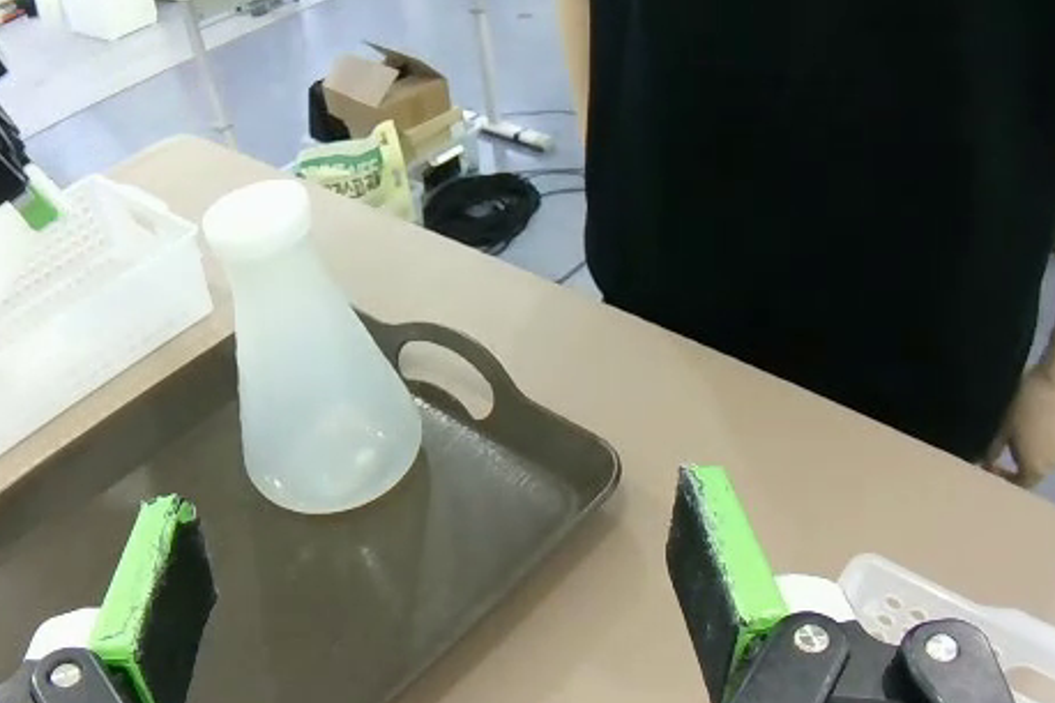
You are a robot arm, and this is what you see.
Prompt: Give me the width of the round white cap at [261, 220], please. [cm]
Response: approx. 4.9 cm

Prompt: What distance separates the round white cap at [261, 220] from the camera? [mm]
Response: approx. 365 mm

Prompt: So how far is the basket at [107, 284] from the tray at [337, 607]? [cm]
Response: approx. 28.8 cm

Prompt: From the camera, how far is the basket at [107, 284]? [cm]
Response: approx. 55.2 cm

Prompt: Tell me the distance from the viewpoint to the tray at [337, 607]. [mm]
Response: approx. 397 mm

